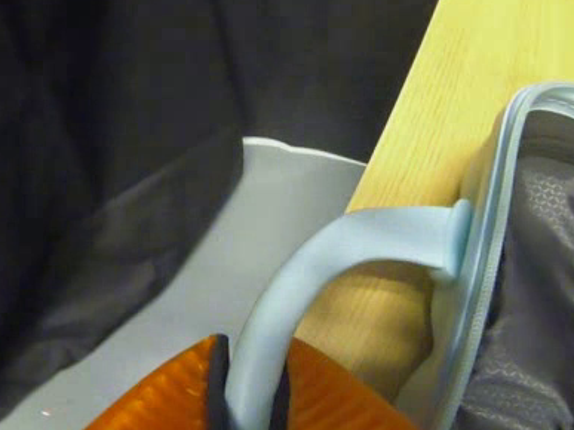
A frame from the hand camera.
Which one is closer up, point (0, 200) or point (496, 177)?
point (496, 177)
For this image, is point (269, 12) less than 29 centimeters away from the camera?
no
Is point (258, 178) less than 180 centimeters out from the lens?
yes
